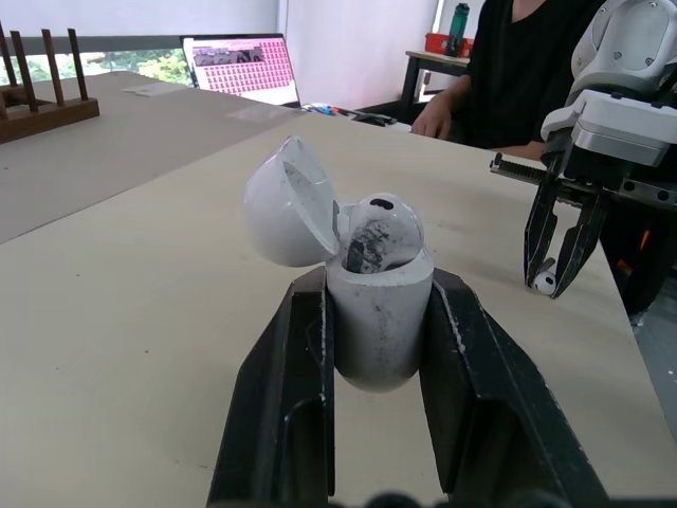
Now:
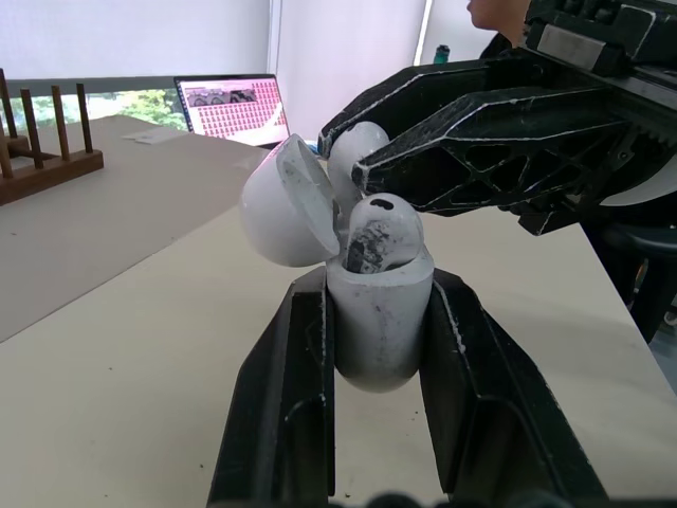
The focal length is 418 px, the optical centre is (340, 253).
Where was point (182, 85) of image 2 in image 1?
[188, 44]
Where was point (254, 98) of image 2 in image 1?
[262, 58]
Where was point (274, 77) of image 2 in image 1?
[282, 37]
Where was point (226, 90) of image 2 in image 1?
[233, 49]
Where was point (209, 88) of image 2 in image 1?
[216, 47]
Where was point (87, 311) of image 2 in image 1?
[63, 231]
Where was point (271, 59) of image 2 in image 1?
[280, 18]
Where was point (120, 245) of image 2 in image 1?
[103, 179]
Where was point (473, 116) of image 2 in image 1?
moved
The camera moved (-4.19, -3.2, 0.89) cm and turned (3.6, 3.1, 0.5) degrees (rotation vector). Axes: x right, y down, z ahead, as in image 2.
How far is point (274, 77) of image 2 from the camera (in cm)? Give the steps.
Match in image 1: (282, 37)
Lens distortion: small
With the camera's turn undone = (282, 37) rotated by (-3.6, -3.1, -0.5) degrees = (259, 68)
Parallax in x = 259 - 274 = -15 px
Pixels from centre = 259 - 340 = -81 px
Depth = (focal length * move right - pixels from centre * move ahead) / parallax = (418 * (-4.19) - (-81) * 0.89) / (-15) = (-1751.42 - (-72.09)) / (-15) = -1679.33 / (-15) = 112.0 cm
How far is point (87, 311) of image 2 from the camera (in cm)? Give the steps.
Match in image 1: (63, 231)
Lens distortion: small
With the camera's turn undone = (63, 231) rotated by (-3.6, -3.1, -0.5) degrees = (29, 260)
Parallax in x = 29 - 87 = -58 px
Pixels from centre = 29 - 340 = -311 px
Depth = (focal length * move right - pixels from centre * move ahead) / parallax = (418 * (-4.19) - (-311) * 0.89) / (-58) = (-1751.42 - (-276.79)) / (-58) = -1474.63 / (-58) = 25.4 cm
